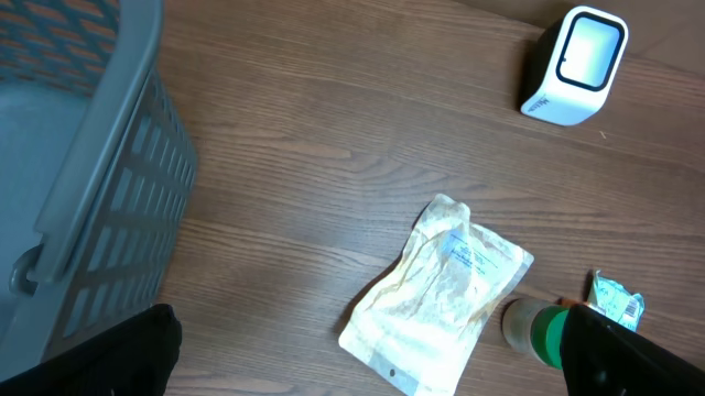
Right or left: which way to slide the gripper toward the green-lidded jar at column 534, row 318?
Right
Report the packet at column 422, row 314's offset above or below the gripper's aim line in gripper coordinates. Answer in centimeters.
Down: 23.0 cm
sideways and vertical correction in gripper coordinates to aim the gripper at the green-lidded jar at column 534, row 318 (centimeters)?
Right: 19.7 cm and down: 21.5 cm
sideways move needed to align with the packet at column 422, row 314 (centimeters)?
Right: 8.0 cm
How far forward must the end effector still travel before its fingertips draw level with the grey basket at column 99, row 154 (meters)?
0.079 m
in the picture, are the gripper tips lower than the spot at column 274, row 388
No
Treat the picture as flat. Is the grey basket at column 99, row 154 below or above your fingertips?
Above
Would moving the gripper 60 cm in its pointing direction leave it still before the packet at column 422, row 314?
No
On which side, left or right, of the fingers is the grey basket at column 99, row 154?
Left
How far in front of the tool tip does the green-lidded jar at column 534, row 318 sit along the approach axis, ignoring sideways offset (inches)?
8.7 in
